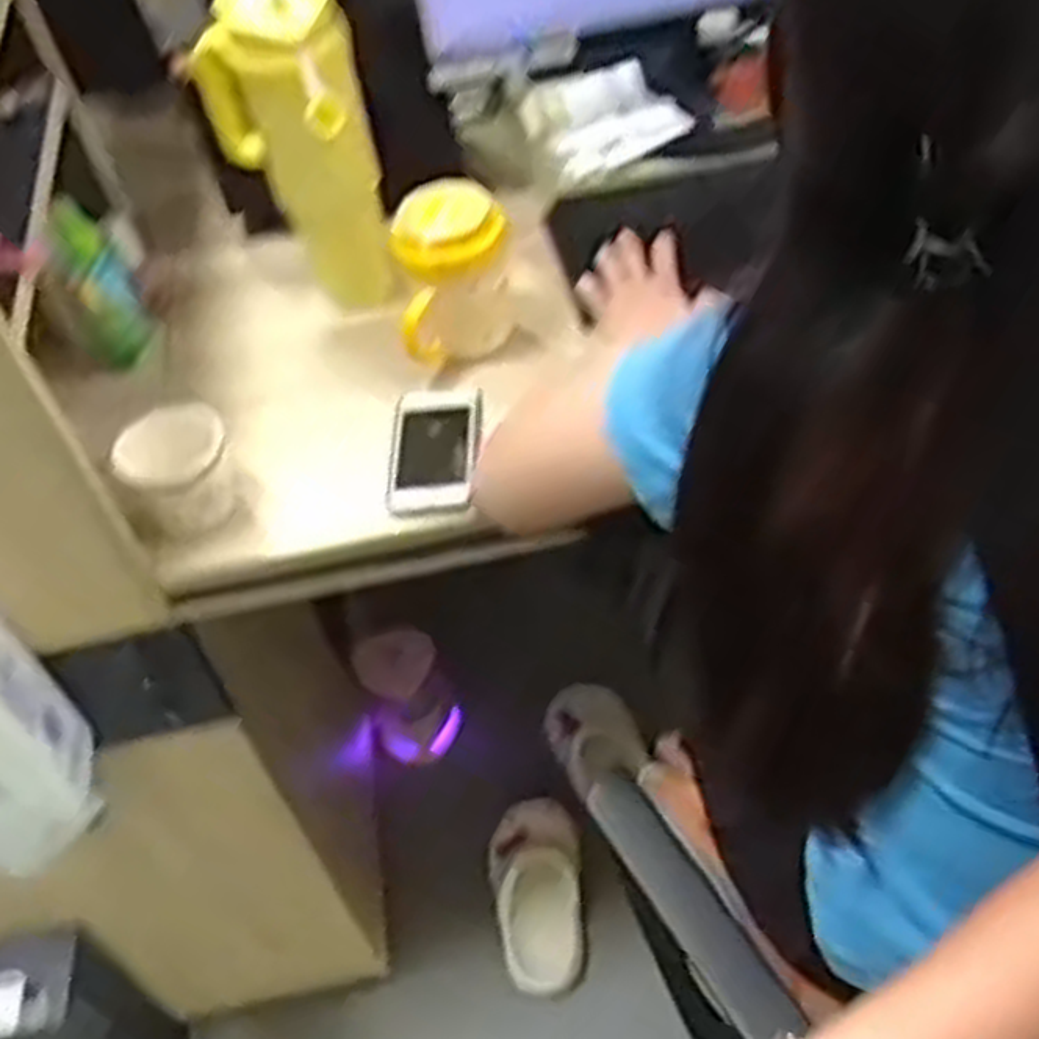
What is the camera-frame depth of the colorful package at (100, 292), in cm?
107.0
